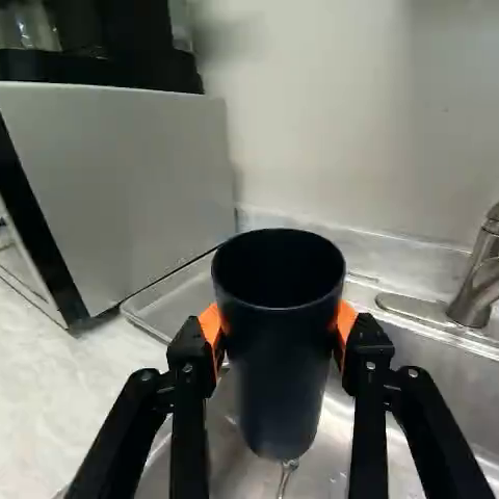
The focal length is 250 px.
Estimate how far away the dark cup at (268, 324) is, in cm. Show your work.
True size: about 15.8 cm
Edges: (247, 444), (285, 228)
Size in the image = sqrt((285 - 247)^2 + (444 - 228)^2) = 219 px
Depth = focal length * true size / size in the image = 250 * 15.8 / 219 = 18.0 cm
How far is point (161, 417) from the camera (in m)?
0.116
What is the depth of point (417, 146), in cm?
41.2
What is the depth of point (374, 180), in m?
0.468
